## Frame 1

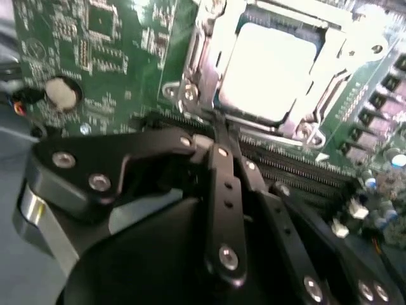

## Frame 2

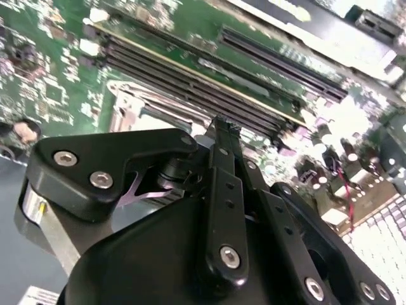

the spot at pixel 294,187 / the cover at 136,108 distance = 5.9 inches
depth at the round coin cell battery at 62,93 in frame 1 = 6.2 inches
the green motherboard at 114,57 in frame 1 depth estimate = 5.7 inches
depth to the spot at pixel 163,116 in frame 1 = 6.3 inches
